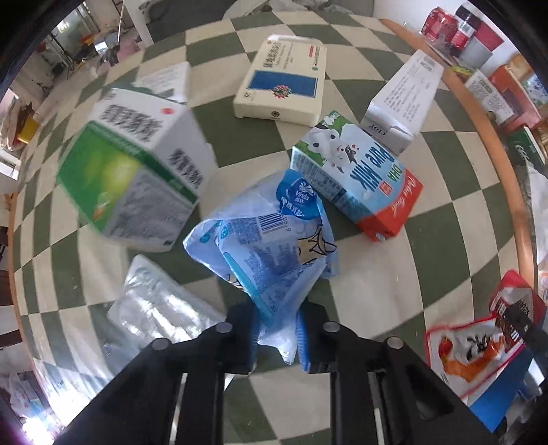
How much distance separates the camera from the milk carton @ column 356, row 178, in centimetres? 13.0 cm.
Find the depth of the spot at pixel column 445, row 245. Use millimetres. 150 mm.
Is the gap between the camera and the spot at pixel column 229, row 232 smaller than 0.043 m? No.
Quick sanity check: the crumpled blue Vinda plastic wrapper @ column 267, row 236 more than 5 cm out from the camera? Yes.
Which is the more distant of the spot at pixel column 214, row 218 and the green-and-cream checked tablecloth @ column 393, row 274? The green-and-cream checked tablecloth @ column 393, row 274.
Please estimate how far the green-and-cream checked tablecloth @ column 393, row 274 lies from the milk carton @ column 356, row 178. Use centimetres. 8.2 cm.
